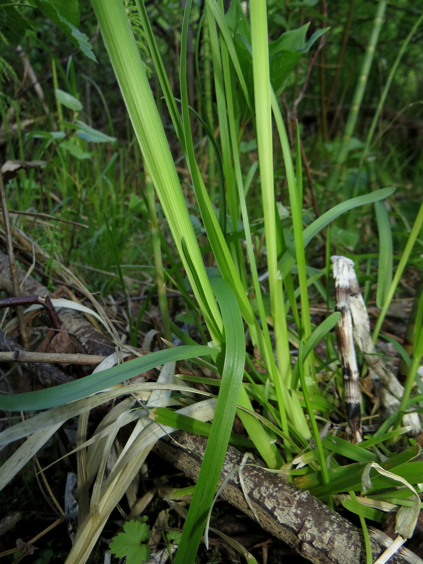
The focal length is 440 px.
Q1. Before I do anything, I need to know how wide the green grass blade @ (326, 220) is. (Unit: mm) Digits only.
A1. 8

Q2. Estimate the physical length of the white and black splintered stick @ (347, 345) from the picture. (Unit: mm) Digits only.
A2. 131

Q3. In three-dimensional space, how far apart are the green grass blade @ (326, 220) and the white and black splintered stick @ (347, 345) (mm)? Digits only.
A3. 90

